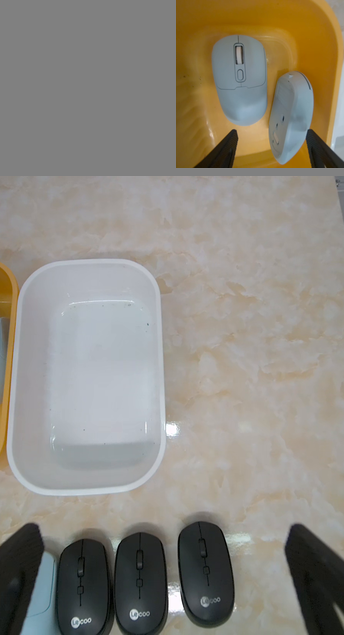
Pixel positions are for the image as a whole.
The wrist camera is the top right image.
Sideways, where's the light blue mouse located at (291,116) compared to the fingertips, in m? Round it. 0.02 m to the right or so.
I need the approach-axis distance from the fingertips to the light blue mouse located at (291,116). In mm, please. 9 mm or so.
